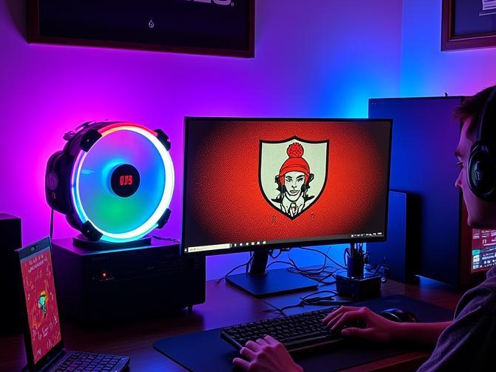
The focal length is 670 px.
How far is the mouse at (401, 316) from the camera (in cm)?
165.5
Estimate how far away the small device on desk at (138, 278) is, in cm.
168.2
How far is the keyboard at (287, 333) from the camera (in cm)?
153.4
